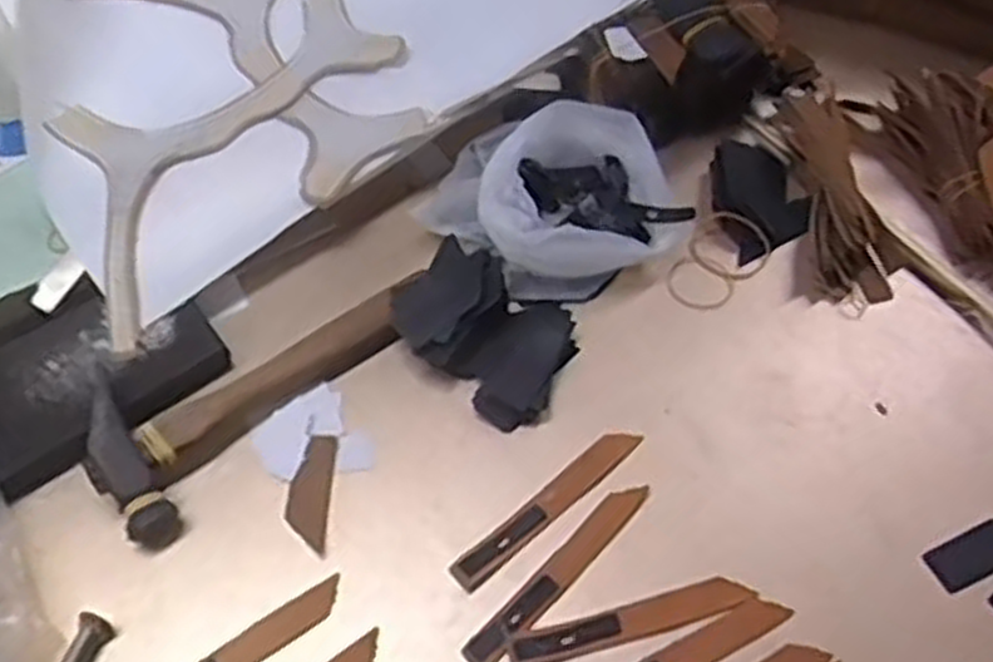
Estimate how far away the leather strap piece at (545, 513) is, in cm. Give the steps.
Edge pixels: (457, 583), (631, 434)
Real size ≈ 12.1 cm
Size in pixels = √((631 - 457)² + (583 - 434)²) = 229 px
Focal length ≈ 1000 px
Distance = focal length × real size / size in pixels = 1000 × 12.1 / 229 = 52.8 cm
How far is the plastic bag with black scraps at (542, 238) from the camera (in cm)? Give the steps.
Edge pixels: (433, 233), (634, 114)
Real size ≈ 14.5 cm
Size in pixels = √((634 - 433)² + (233 - 114)²) = 234 px
Distance = focal length × real size / size in pixels = 1000 × 14.5 / 234 = 62.0 cm
